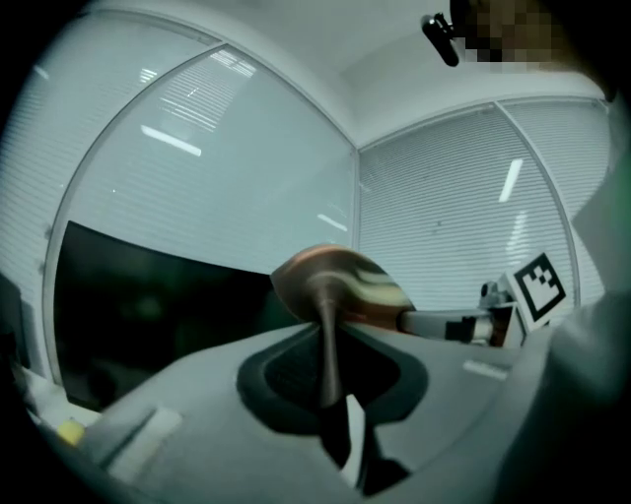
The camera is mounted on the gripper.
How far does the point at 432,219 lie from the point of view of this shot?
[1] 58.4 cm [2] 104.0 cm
[1] 58.4 cm

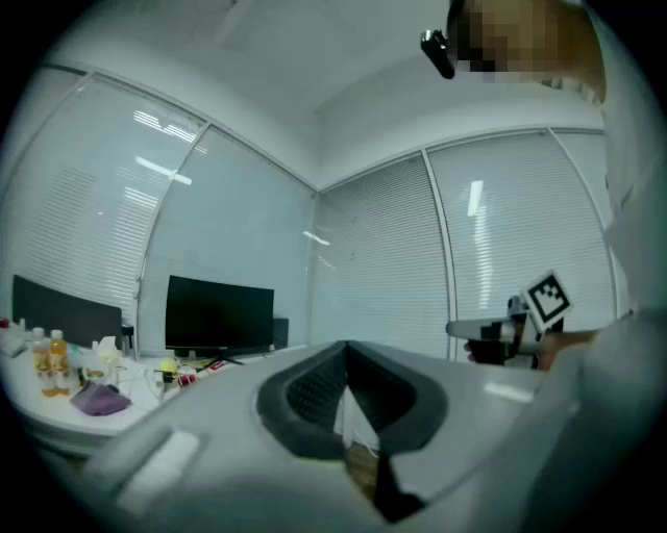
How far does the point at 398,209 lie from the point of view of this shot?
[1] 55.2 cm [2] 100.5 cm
[2] 100.5 cm

